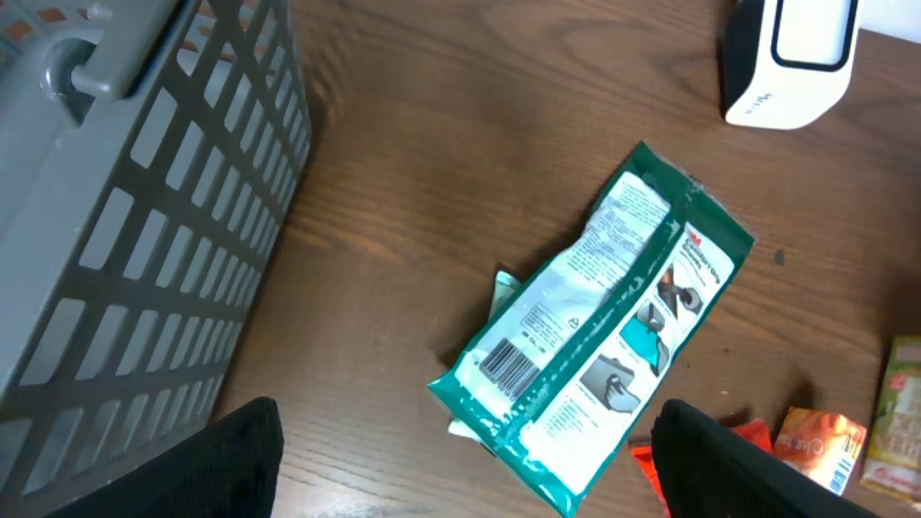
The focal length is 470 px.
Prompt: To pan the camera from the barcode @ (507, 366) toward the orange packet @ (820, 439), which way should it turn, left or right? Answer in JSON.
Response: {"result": "right"}

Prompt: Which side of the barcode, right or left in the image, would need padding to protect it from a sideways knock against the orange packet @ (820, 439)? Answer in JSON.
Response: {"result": "right"}

